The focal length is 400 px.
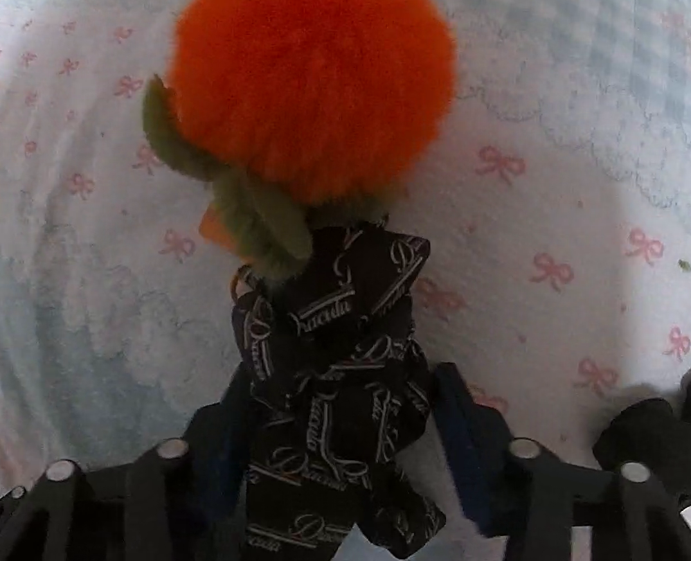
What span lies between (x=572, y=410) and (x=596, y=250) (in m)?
0.05

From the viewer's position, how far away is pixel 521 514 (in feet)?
0.20

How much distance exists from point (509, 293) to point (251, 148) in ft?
0.25

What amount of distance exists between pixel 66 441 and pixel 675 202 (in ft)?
0.81

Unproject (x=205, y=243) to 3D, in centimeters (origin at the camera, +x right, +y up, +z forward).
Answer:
(-4.3, 1.1, 11.6)

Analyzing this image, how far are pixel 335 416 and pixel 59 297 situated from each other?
0.12 meters

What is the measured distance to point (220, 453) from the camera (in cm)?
7.3

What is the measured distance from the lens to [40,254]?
12.9 centimetres

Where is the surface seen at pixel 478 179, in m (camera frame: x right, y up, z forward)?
(0.037, 0.028, 0.103)

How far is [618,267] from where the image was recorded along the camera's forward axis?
0.313 ft

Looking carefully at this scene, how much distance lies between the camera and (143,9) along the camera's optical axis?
124 millimetres

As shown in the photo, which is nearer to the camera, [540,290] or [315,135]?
[315,135]

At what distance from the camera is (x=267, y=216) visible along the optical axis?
0.245 feet

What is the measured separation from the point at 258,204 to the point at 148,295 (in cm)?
6.9

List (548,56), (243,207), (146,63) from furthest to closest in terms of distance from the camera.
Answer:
(146,63), (548,56), (243,207)

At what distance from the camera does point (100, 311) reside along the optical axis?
0.12m

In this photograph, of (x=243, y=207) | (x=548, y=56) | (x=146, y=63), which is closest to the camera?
(x=243, y=207)

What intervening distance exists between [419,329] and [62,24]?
226 mm

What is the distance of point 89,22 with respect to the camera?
12.9cm

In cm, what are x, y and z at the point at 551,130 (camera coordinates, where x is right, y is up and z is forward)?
(6.1, 4.4, 9.9)

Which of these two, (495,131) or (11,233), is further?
(11,233)

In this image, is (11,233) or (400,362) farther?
(11,233)

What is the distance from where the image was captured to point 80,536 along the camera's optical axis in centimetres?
5.0
